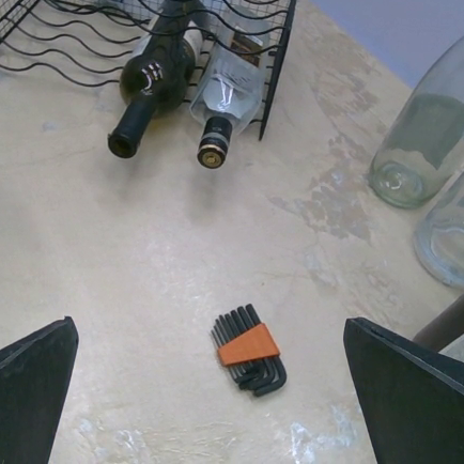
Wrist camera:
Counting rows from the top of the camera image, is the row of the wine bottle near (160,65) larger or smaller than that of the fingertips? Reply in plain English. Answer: The row number is smaller for the wine bottle near (160,65).
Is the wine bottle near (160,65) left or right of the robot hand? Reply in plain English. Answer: To line up with the wine bottle near (160,65), the gripper must shift left.
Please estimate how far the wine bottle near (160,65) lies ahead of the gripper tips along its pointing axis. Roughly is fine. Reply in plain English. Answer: The approach depth from the fingertips to the wine bottle near (160,65) is about 40 centimeters.
